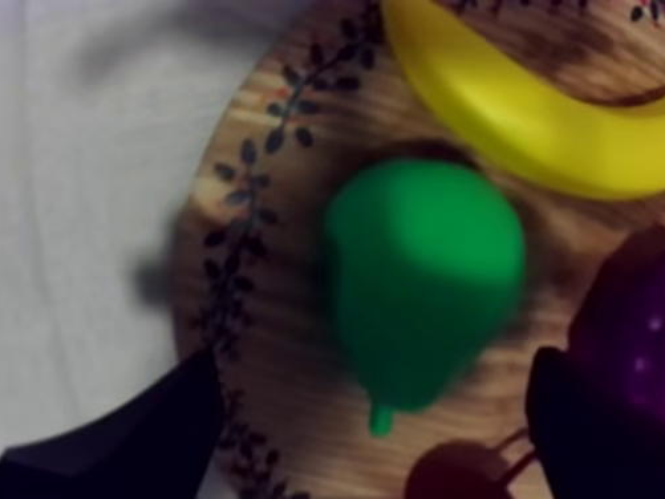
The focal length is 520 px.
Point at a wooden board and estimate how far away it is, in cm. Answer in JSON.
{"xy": [266, 317], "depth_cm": 17.5}
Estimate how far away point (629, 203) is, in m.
0.193
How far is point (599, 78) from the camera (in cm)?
17.8
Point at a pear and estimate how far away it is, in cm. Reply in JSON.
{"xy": [424, 271], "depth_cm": 13.8}
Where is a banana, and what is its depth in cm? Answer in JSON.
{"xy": [559, 114], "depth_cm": 14.5}
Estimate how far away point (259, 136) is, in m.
0.162
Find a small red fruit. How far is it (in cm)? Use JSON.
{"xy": [458, 471], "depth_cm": 20.2}
